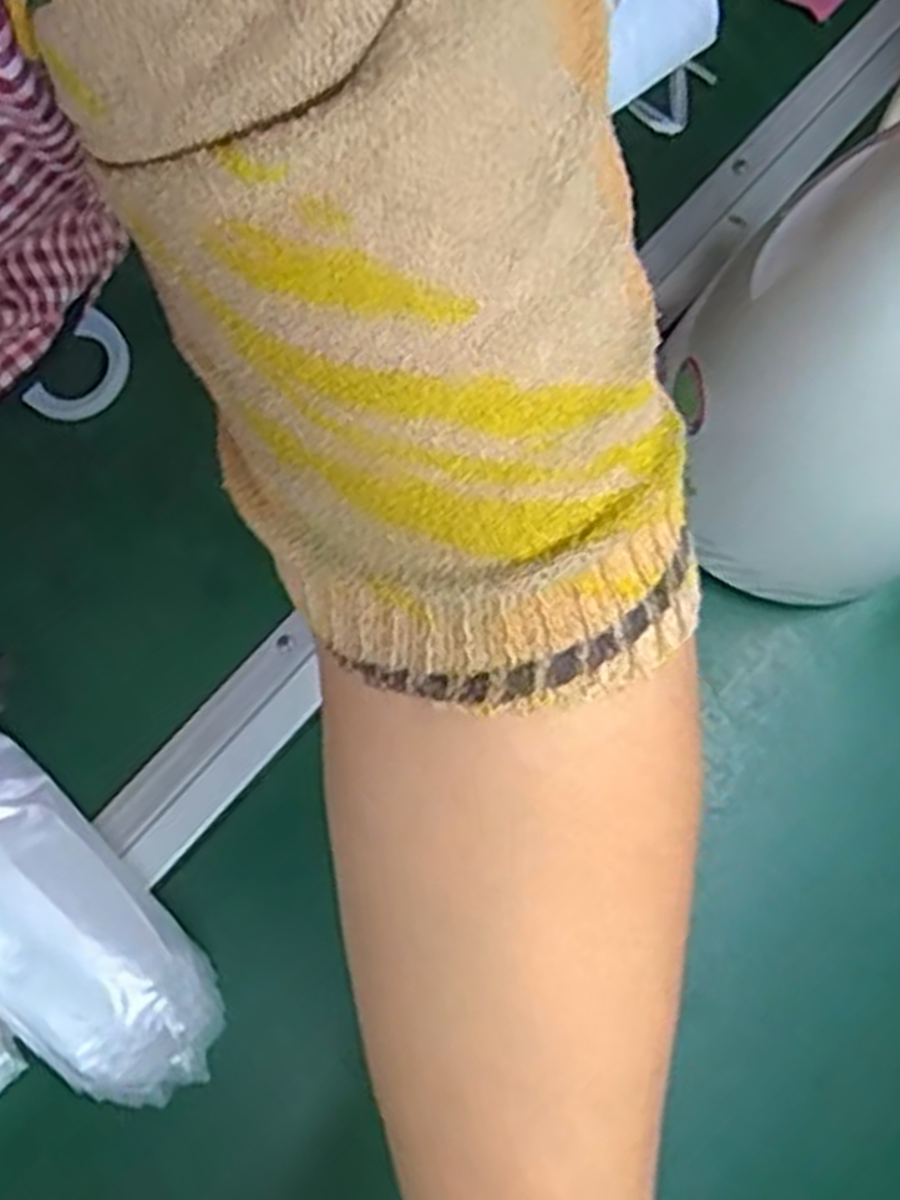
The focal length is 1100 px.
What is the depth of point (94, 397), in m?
0.550
